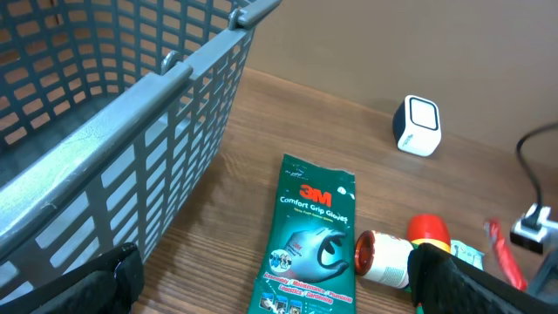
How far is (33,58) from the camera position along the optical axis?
0.366 m

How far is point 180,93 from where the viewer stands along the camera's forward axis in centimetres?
14.6

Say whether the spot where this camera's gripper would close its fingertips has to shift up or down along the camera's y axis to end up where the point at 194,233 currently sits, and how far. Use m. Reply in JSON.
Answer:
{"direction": "down", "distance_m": 0.068}

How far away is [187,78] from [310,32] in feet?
1.913

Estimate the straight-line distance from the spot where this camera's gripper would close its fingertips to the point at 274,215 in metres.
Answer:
0.330

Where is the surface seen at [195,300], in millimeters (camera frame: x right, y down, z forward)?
(-98, 165, 325)

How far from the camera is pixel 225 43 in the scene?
0.199 m

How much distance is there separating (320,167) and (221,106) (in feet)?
0.854

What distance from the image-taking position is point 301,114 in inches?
25.56

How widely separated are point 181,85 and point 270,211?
32.2cm

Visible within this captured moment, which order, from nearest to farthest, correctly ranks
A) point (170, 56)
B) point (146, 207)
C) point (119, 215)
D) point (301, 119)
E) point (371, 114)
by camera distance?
point (170, 56) < point (119, 215) < point (146, 207) < point (301, 119) < point (371, 114)

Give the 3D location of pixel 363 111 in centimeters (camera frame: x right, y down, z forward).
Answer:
(21.5, -12.1, 73.5)

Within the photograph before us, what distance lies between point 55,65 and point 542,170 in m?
1.109

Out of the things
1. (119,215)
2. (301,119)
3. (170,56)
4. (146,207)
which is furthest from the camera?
(301,119)

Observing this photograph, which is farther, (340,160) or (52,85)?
(340,160)

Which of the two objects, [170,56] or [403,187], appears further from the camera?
[403,187]

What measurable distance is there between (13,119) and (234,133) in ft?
1.047

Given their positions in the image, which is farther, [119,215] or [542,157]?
[542,157]

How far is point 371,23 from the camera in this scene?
624 mm

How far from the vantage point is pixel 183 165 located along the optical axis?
0.276 m

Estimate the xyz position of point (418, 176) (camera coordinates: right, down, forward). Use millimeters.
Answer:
(297, 40, 604)

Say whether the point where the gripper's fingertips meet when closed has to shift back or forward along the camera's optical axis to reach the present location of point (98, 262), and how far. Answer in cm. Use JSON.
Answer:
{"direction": "back", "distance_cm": 1.9}

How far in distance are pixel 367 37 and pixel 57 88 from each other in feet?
1.999

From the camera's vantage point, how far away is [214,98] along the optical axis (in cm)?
26.8

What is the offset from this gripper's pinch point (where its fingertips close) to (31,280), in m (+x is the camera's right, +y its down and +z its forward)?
(-0.097, 0.014, 0.015)

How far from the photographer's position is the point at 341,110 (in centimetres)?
70.8

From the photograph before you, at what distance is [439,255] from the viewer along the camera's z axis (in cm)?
8.4
